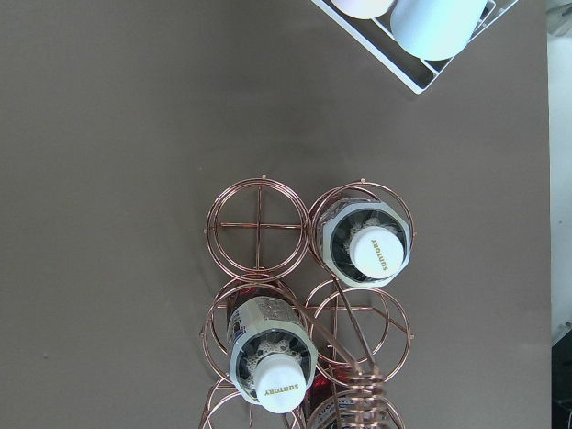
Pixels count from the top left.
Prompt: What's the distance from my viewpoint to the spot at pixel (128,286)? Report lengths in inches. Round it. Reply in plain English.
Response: The estimated depth of the spot at pixel (128,286) from the camera is 18 inches.

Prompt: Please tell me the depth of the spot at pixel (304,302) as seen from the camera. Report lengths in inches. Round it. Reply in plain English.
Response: The camera sees the spot at pixel (304,302) at a depth of 18 inches.

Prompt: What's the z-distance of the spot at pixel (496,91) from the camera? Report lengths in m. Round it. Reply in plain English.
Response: The camera is separated from the spot at pixel (496,91) by 0.48 metres.

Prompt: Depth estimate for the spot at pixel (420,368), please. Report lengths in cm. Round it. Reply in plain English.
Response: From the lens, the spot at pixel (420,368) is about 48 centimetres away.

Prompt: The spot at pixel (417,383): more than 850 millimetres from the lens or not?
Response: No.

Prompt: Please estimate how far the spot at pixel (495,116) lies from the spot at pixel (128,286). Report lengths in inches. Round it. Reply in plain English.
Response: The straight-line distance between the spot at pixel (495,116) and the spot at pixel (128,286) is 18 inches.

